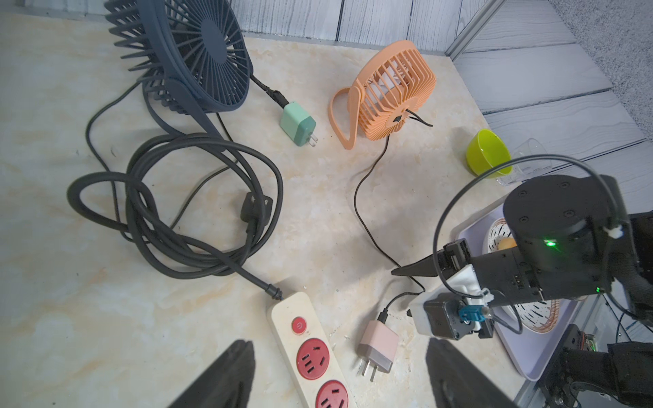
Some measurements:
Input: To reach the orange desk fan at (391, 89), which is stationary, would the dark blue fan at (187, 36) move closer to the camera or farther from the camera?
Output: farther
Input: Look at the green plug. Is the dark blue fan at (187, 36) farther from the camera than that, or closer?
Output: closer
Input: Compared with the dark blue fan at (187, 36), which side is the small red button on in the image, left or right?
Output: right
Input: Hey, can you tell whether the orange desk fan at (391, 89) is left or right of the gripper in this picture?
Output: right
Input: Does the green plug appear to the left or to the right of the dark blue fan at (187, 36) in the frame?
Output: right
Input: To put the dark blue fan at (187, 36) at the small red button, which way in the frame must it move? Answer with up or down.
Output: down
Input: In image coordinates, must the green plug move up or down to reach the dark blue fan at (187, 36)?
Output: up
